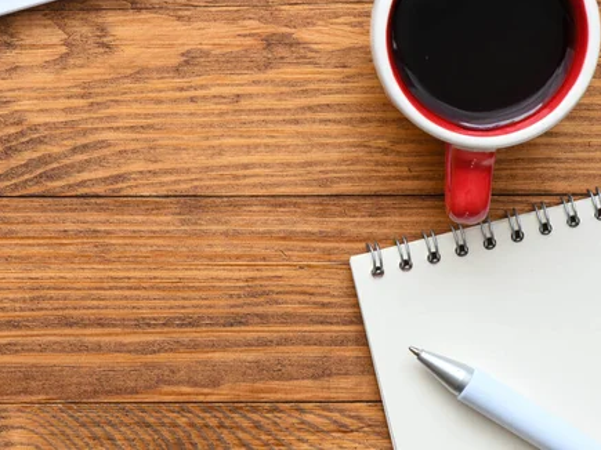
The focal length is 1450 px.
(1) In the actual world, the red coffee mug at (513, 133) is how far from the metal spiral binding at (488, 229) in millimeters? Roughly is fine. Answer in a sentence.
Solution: The red coffee mug at (513, 133) and the metal spiral binding at (488, 229) sit about 47 millimeters from each other.
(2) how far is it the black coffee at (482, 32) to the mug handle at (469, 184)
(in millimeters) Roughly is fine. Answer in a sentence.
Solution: Measured in 3D, the distance from the black coffee at (482, 32) to the mug handle at (469, 184) is 44 millimeters.
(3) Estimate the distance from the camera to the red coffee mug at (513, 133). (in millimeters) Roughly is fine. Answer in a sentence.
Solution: The red coffee mug at (513, 133) sits 408 millimeters from the camera.
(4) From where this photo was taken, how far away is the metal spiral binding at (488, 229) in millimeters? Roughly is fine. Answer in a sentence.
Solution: In this image, the depth of the metal spiral binding at (488, 229) is roughly 445 millimeters.
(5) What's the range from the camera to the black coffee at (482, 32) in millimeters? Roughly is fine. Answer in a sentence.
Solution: The camera is separated from the black coffee at (482, 32) by 419 millimeters.
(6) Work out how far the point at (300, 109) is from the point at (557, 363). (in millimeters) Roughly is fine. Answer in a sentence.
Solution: The Euclidean distance from the point at (300, 109) to the point at (557, 363) measures 110 millimeters.
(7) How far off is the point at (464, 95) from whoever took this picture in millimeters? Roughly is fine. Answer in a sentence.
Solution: In camera coordinates, the point at (464, 95) has a depth of 421 millimeters.
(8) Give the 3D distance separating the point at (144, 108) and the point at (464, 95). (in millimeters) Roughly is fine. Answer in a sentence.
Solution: The estimated distance from the point at (464, 95) to the point at (144, 108) is 97 millimeters.
